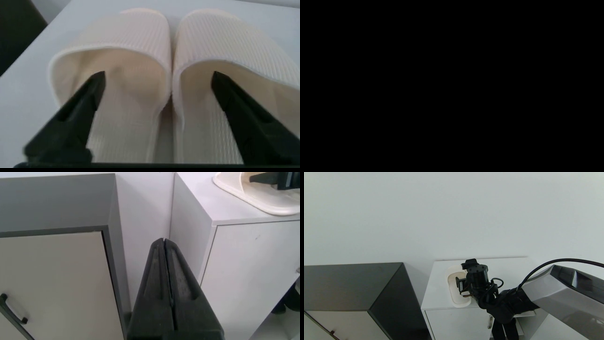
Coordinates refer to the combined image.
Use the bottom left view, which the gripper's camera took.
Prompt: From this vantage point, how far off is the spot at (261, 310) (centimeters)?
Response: ~41.6 cm

